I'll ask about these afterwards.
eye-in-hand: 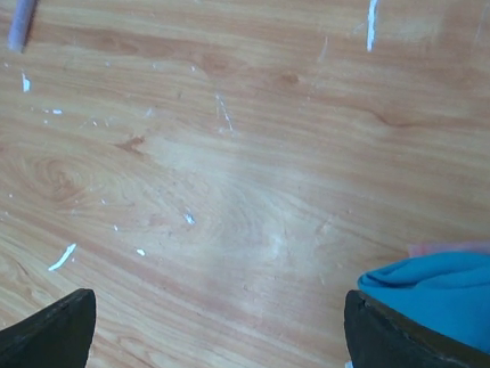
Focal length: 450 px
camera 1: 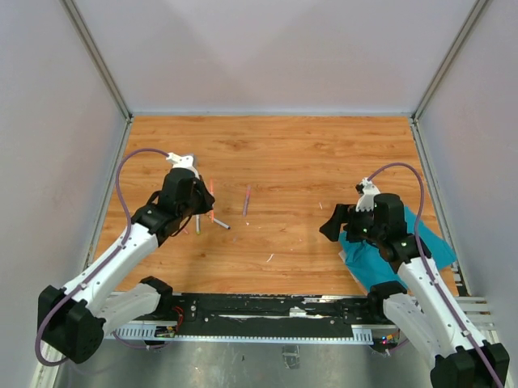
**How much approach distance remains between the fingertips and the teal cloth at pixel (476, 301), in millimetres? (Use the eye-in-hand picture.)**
about 12 millimetres

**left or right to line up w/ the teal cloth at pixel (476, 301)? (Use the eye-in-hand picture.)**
right

